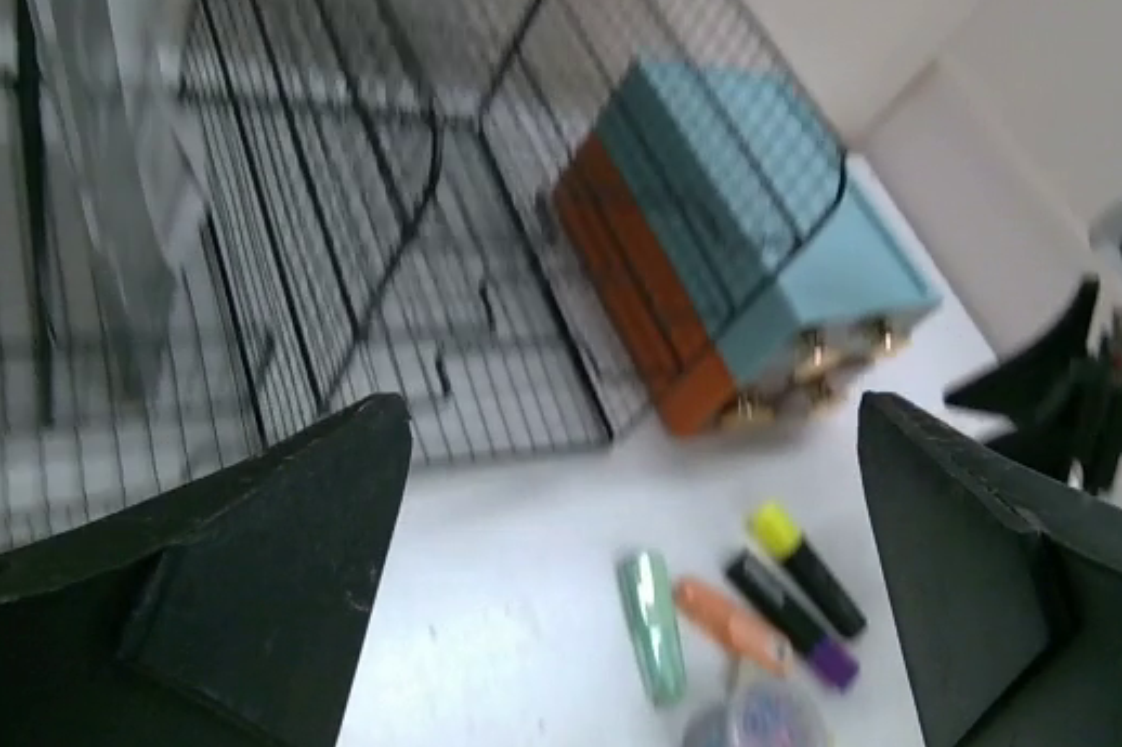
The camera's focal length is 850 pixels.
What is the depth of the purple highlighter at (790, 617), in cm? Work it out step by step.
Real size ≈ 10.5 cm
Endpoints: (734, 558), (850, 681)
Size in pixels = sqrt((850 - 734)^2 + (681 - 558)^2) = 169 px
Distance = focal length * real size / size in pixels = 850 * 10.5 / 169 = 52.8 cm
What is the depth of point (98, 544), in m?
0.083
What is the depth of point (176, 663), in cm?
8.0
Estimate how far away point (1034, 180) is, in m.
0.892
